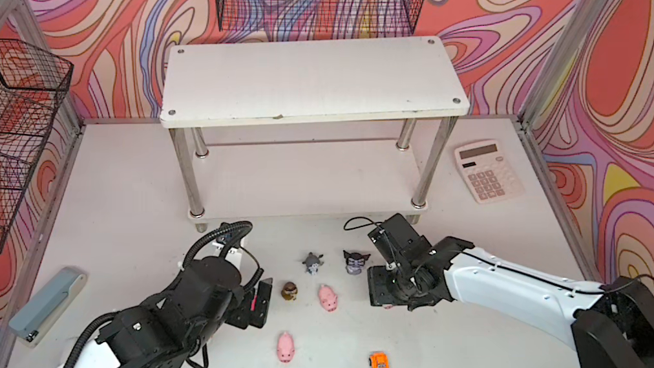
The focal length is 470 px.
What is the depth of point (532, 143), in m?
1.25
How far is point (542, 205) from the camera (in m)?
1.08
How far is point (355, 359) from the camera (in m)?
0.85
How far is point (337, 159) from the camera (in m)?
1.07
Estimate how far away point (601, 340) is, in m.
0.44
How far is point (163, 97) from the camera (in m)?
0.79
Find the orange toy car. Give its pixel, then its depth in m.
(378, 361), 0.823 m
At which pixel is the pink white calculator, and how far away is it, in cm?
(488, 173), 109.8 cm
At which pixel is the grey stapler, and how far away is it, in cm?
(52, 301), 87.0 cm
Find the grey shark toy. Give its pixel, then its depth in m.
(313, 262), 0.936 m
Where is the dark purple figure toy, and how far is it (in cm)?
(354, 260), 92.0 cm
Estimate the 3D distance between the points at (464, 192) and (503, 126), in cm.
27.4
